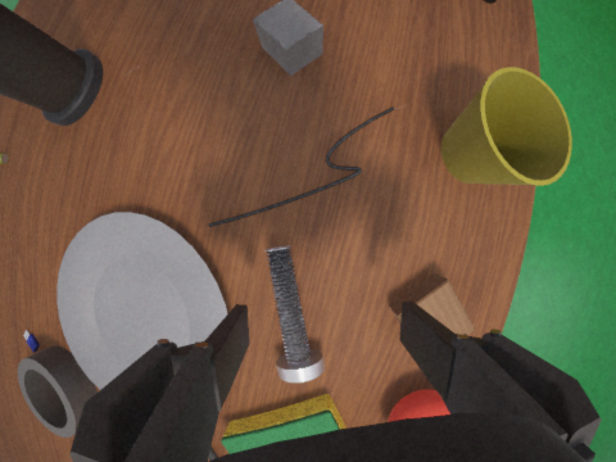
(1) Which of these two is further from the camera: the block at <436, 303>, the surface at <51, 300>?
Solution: Between the block at <436, 303> and the surface at <51, 300>, the more distant from the lens is the surface at <51, 300>.
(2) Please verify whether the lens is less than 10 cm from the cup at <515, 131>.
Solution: no
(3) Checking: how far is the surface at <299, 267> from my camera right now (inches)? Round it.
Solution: The surface at <299, 267> appears at a camera distance of 10 in.
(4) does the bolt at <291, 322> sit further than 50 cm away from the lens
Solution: no
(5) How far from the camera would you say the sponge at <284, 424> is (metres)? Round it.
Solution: Along the camera's viewing axis, the sponge at <284, 424> is 0.22 m out.
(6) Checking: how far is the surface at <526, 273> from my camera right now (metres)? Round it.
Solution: The depth of the surface at <526, 273> is 1.12 m.
